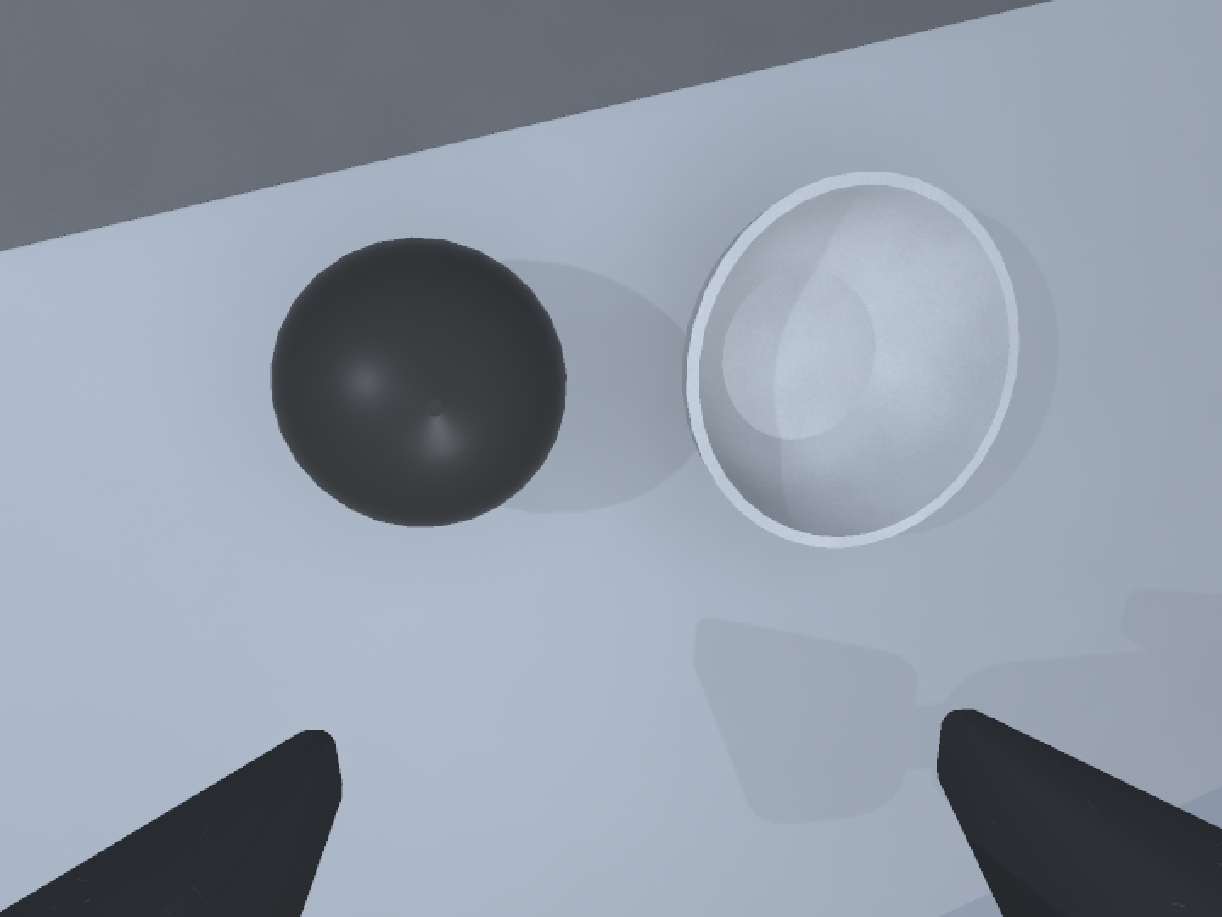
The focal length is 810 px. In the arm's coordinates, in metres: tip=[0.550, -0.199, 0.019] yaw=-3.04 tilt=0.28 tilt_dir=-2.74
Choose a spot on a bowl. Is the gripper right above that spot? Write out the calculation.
Bowl: pixel (851, 359)
Spot straight below the gripper: (521, 536)
Error right in the image ≈ 0.097 m
Error up in the image ≈ 0.042 m
Image right, in the arm's axes = (cos(yaw), sin(yaw)) = (cos(-3.04), sin(-3.04)) = (-0.995, -0.101)
Image up, in the arm's axes = (-sin(yaw), cos(yaw)) = (0.101, -0.995)
Move = error right * image right + error up * image up = 0.097 * (-0.995, -0.101) + 0.042 * (0.101, -0.995) = (-0.092, -0.052) m
Goal = tip + move = (0.550, -0.199) + (-0.092, -0.052) = (0.458, -0.251) m
Length of the move = sqrt((-0.092)^2 + (-0.052)^2) = 0.106 m
Lined up (within 0.02 m)? 0.106 >= 0.02, so no
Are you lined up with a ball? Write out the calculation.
Ball: pixel (418, 382)
Spot straight below the gripper: (521, 536)
Error right in the image ≈ -0.026 m
Error up in the image ≈ 0.052 m
Image right, in the arm's axes = (cos(yaw), sin(yaw)) = (cos(-3.04), sin(-3.04)) = (-0.995, -0.101)
Image up, in the arm's axes = (-sin(yaw), cos(yaw)) = (0.101, -0.995)
Move = error right * image right + error up * image up = -0.026 * (-0.995, -0.101) + 0.052 * (0.101, -0.995) = (0.031, -0.049) m
Goal = tip + move = (0.550, -0.199) + (0.031, -0.049) = (0.581, -0.248) m
Length of the move = sqrt(0.031^2 + (-0.049)^2) = 0.058 m
Lined up (within 0.02 m)? 0.058 >= 0.02, so no
